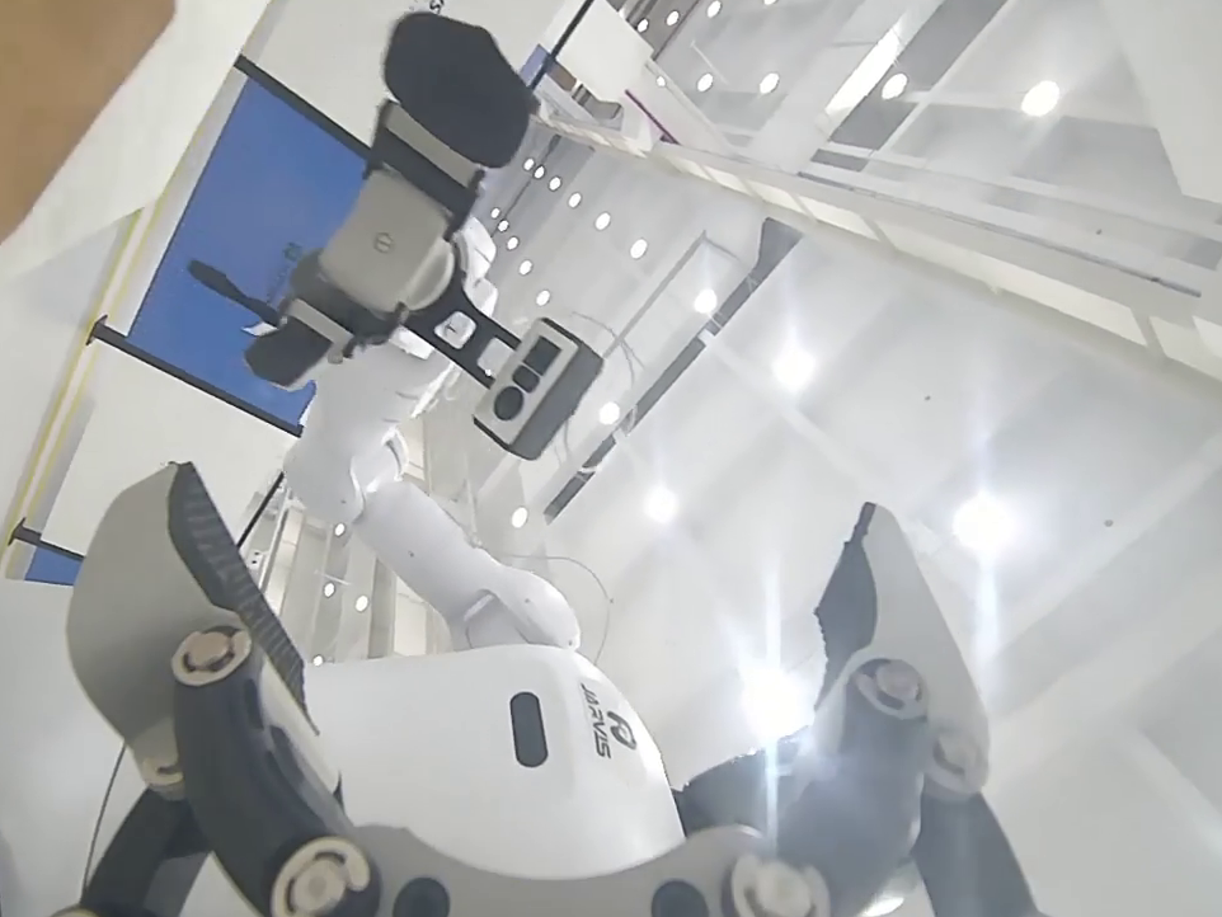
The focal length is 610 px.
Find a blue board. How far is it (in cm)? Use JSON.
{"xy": [278, 184], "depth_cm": 273.8}
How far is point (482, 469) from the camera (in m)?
7.77
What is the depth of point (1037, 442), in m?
4.31
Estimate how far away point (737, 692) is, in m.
4.91
